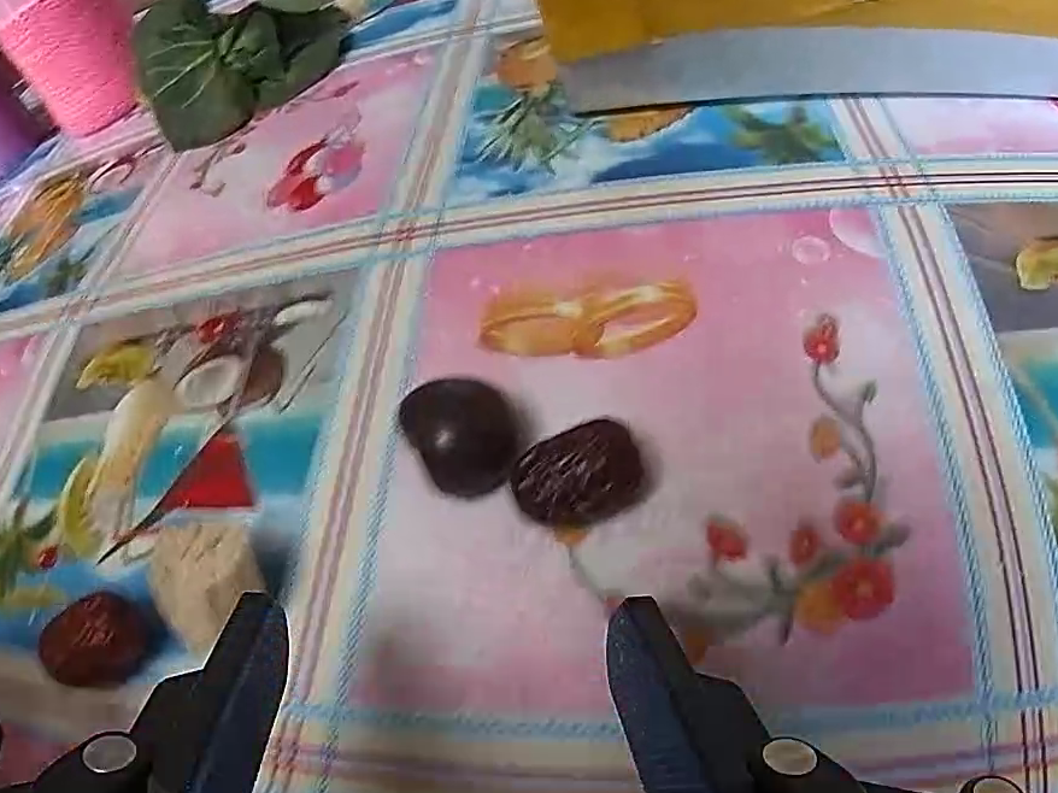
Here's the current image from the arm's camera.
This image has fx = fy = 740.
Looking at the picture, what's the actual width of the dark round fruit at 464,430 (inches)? 0.9 inches
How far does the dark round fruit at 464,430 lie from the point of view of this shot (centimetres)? 15.2 centimetres
